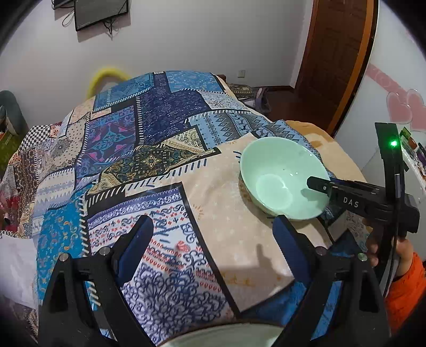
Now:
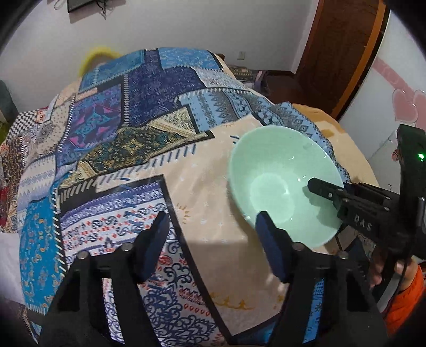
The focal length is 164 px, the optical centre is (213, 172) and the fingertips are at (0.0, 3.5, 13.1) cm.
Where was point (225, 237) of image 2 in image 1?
[232, 228]
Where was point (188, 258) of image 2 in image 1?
[203, 245]
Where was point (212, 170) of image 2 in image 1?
[220, 179]
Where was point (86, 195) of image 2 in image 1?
[115, 199]
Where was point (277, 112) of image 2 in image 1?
[271, 130]
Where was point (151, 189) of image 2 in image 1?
[172, 193]
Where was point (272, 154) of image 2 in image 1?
[271, 159]
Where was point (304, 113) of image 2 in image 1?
[295, 128]
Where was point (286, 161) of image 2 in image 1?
[283, 164]
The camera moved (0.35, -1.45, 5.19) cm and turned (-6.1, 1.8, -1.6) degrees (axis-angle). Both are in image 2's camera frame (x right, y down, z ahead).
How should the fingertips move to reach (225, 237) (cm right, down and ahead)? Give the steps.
In image 1: (232, 228)
Lens distortion: small
Corrected for the turn = (232, 228) rotated by (6.1, -1.8, 1.6) degrees = (225, 209)
Shift in y = 209 − 237 = -28 px
Pixels from centre = 209 − 172 = 37 px
Depth = (focal length × move down − pixels from centre × move ahead) ÷ shift = (164 × (-1.45) − 37 × 5.19) ÷ (-28) = (-237.8 − 192.03) ÷ (-28) = -429.83 ÷ (-28) = 15.4 cm
Right of the camera ≈ 1.2 cm
Down from the camera ≈ 6.4 cm
Offset = (right, down, depth) − fingertips = (1.2, 6.4, 15.4) − (0.0, 3.5, 13.1) = (1.2, 2.9, 2.3) cm
Between the fingers? no
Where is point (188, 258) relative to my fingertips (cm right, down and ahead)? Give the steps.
In image 1: (203, 245)
Lens distortion: too large to triangulate
Depth ≈ 14.2 cm
Right of the camera ≈ -2.4 cm
Down from the camera ≈ 8.3 cm
Offset = (right, down, depth) − fingertips = (-2.4, 8.3, 14.2) − (0.0, 3.5, 13.1) = (-2.4, 4.8, 1.1) cm
Between the fingers? no
